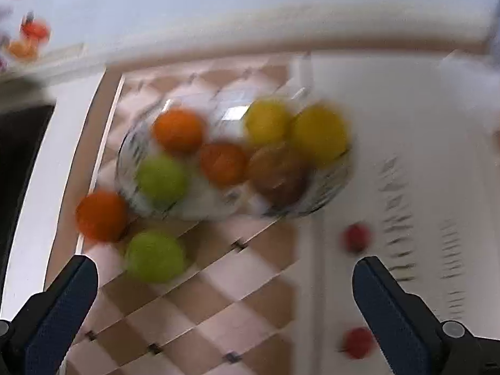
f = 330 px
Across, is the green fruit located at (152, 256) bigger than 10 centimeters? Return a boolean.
false

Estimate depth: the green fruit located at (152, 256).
roughly 30.6 centimeters

